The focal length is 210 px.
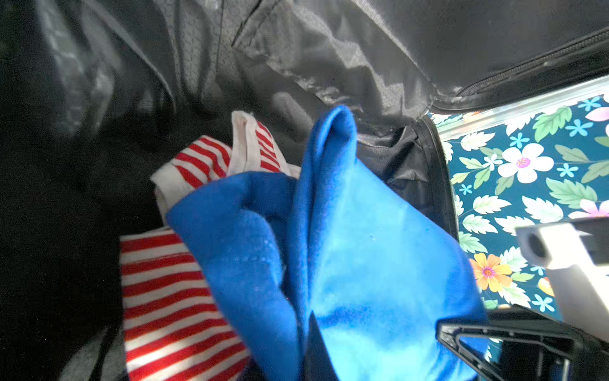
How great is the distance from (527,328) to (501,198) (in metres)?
0.55

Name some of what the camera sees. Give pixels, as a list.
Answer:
- red-and-white striped cloth (165,290)

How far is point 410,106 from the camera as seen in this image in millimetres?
231

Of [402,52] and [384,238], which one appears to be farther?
[402,52]

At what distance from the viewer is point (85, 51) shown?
8.0 cm

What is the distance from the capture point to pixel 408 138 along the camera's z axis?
0.916 feet

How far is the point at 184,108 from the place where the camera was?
0.15 m

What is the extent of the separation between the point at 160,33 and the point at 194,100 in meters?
0.04

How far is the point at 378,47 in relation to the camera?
0.17m

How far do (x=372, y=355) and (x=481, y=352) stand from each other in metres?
0.12

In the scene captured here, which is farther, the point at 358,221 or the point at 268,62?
the point at 268,62

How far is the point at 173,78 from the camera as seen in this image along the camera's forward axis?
13.1 cm

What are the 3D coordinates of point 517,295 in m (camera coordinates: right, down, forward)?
(0.549, 0.235, 0.518)

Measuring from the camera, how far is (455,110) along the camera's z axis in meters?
0.26

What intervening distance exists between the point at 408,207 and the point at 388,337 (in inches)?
3.47

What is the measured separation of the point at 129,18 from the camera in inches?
3.58

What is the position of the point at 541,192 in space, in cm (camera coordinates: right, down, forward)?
(59.0, 0.0, 50.3)

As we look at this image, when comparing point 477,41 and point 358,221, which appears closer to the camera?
point 358,221
